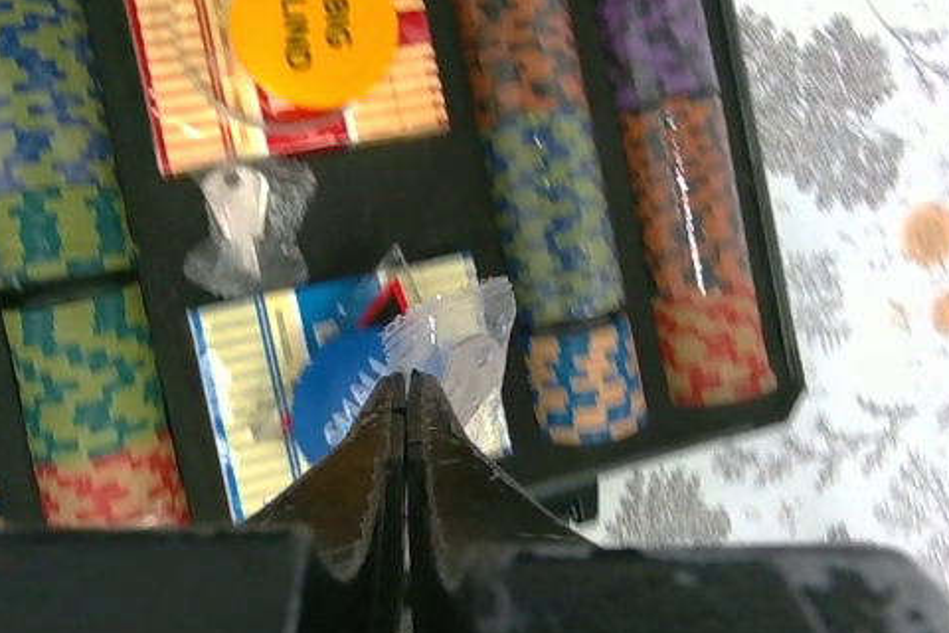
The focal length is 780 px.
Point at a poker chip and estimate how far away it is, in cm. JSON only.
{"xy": [584, 370], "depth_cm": 25.1}
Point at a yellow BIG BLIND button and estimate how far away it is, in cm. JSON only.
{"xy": [311, 10], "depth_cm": 22.5}
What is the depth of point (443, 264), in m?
0.246
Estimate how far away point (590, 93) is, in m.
0.266
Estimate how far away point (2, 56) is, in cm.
21.2
